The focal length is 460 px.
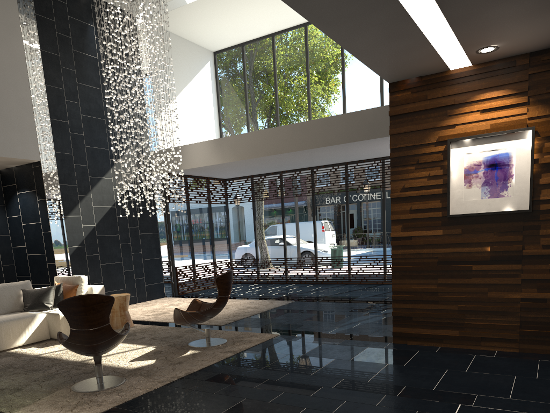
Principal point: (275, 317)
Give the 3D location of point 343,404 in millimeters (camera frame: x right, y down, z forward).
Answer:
(533, 674, 3604)

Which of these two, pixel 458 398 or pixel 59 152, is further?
pixel 59 152

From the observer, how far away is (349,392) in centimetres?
385

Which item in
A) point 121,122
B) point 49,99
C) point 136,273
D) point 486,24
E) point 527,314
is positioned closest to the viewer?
point 486,24

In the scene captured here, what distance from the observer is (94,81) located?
888 centimetres

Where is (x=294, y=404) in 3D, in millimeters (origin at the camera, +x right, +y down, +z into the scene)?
(156, 684, 3680)

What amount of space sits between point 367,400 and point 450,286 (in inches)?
77.3

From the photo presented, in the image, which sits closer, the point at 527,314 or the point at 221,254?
the point at 527,314

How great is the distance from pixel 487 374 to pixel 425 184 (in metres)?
2.05

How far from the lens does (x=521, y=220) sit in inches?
176

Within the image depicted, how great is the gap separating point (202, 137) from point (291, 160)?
3.07m

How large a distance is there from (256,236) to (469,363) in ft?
27.9

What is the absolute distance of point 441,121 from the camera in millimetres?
4656

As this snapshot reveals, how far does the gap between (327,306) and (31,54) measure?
6584 millimetres

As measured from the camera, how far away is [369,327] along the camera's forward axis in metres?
6.29

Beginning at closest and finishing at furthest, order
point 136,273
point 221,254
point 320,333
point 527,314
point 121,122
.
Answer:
1. point 527,314
2. point 320,333
3. point 121,122
4. point 136,273
5. point 221,254

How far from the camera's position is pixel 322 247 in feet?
37.2

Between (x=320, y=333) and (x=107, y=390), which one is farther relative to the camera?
(x=320, y=333)

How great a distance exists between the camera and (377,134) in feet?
25.9

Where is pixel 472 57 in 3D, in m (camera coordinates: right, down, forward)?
(1.81, -2.38, 4.24)

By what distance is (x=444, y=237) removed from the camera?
4854mm

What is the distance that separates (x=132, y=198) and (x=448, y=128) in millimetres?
6310

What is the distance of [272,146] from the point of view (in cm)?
894
